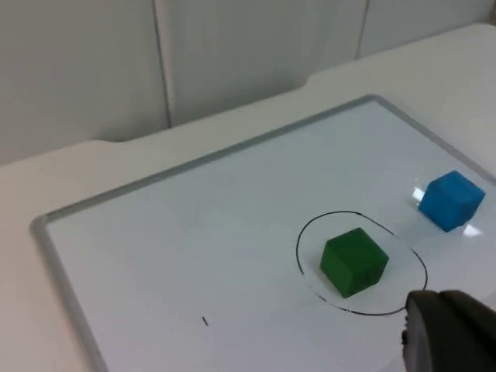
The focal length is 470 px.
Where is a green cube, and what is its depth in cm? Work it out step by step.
Location: (353, 262)
Endpoints: (334, 237), (372, 285)
Size in pixels = sqrt((372 - 334)^2 + (285 - 237)^2) = 61 px
Physical size: about 6.9 cm
Depth = focal length * physical size / size in pixels = 470 * 6.9 / 61 = 53.2 cm
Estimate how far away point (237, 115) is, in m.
0.777
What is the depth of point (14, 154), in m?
0.676
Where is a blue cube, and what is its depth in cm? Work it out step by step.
Location: (451, 201)
Endpoints: (434, 222), (466, 179)
Size in pixels = sqrt((466 - 434)^2 + (222 - 179)^2) = 54 px
Physical size: about 6.6 cm
Depth = focal length * physical size / size in pixels = 470 * 6.6 / 54 = 57.4 cm
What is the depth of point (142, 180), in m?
0.652
